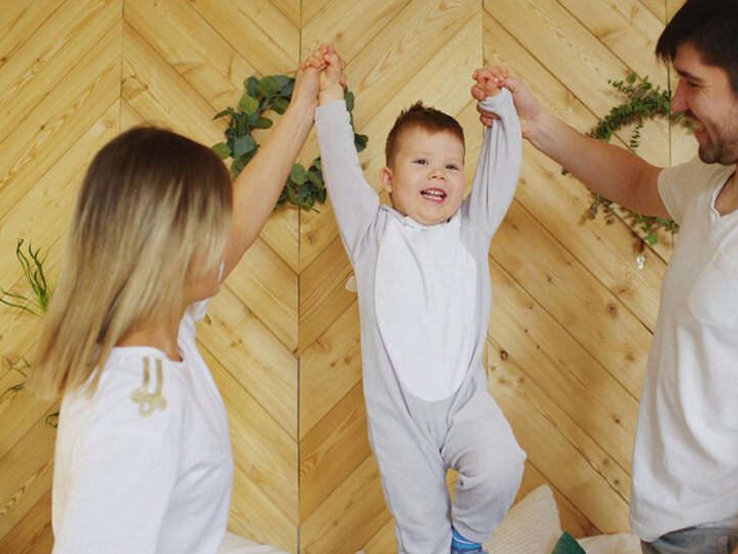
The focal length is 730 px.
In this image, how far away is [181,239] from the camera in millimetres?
1090

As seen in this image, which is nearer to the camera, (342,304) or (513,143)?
(513,143)

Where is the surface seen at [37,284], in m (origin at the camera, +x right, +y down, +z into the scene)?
(-1.13, 0.03, 2.51)

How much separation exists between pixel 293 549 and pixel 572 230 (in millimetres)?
1413

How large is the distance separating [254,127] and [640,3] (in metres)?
1.35

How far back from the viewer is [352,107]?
92.0 inches

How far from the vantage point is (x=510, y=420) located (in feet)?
7.78

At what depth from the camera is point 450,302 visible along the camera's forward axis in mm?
1704

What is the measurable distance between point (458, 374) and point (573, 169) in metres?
0.62

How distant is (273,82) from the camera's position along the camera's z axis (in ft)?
7.78

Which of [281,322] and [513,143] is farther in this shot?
[281,322]

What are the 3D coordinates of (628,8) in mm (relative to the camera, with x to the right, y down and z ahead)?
(862, -891, 2388)

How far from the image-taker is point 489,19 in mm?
2425

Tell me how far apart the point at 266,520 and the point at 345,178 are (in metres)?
1.31

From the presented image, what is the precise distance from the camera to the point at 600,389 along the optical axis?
2366mm

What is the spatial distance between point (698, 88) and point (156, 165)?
976mm

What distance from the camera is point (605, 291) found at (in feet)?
7.76

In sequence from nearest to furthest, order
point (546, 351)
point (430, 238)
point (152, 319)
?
1. point (152, 319)
2. point (430, 238)
3. point (546, 351)

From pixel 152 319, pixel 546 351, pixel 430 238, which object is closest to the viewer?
pixel 152 319

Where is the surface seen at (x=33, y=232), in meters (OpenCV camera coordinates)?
(-1.18, -0.16, 2.61)

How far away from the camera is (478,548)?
5.58ft

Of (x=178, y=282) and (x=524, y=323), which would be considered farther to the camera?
(x=524, y=323)

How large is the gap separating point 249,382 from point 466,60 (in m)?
1.31
